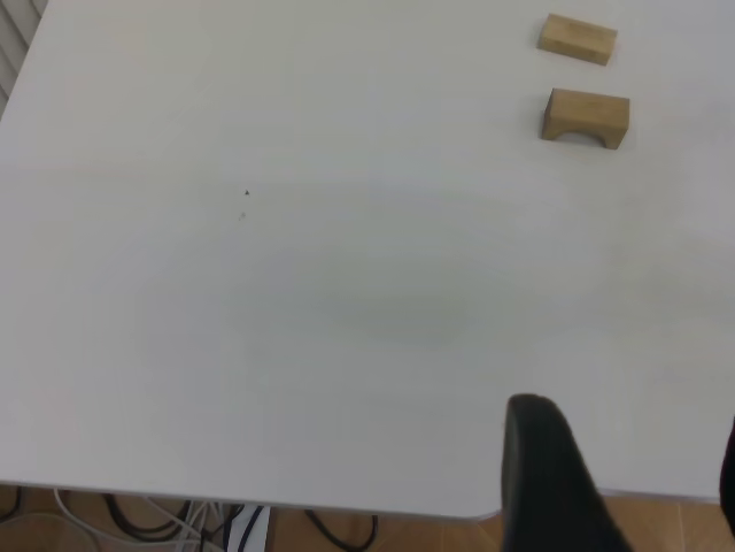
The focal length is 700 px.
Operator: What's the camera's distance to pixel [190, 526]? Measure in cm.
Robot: 148.2 cm
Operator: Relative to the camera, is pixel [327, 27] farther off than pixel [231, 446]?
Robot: Yes
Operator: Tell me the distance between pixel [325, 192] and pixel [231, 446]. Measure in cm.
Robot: 20.9 cm
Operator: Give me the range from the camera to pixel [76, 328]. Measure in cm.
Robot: 50.7 cm
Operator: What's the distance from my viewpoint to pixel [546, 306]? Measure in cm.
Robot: 51.1 cm
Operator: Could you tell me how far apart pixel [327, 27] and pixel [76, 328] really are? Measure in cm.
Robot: 34.0 cm
